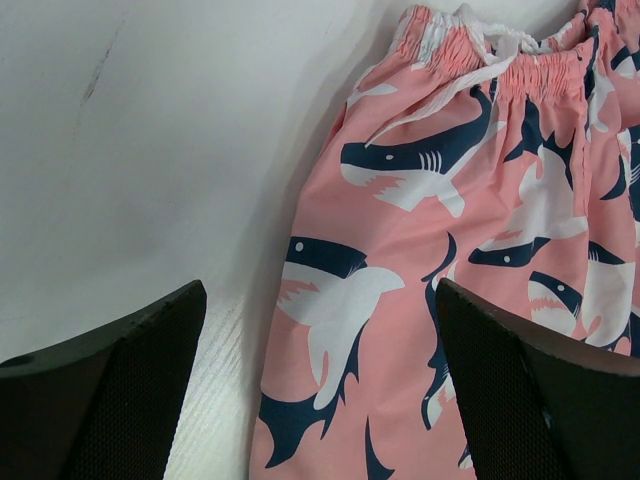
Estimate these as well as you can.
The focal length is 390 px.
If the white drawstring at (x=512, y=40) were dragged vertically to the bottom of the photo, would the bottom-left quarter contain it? no
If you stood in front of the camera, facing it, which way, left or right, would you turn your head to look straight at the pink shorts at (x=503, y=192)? left
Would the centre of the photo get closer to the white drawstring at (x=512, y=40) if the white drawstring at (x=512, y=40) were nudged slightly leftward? yes
